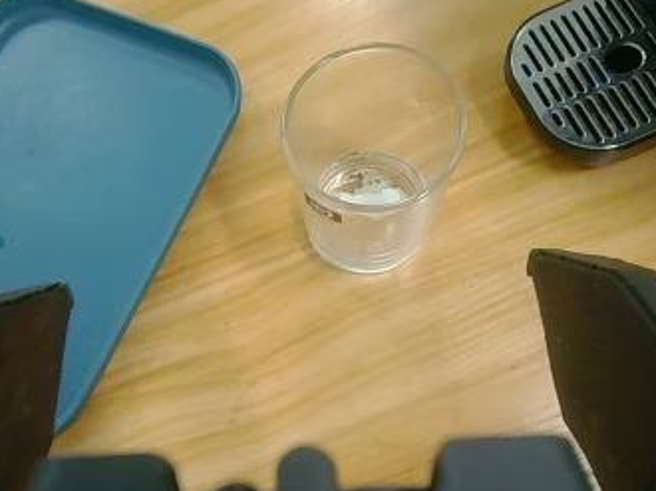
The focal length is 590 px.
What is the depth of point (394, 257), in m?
0.28
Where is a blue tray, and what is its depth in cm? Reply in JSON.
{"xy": [60, 148], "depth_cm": 33.1}
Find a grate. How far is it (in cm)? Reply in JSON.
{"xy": [595, 74], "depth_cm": 28.8}
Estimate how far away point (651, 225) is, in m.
0.29
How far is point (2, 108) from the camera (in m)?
0.34
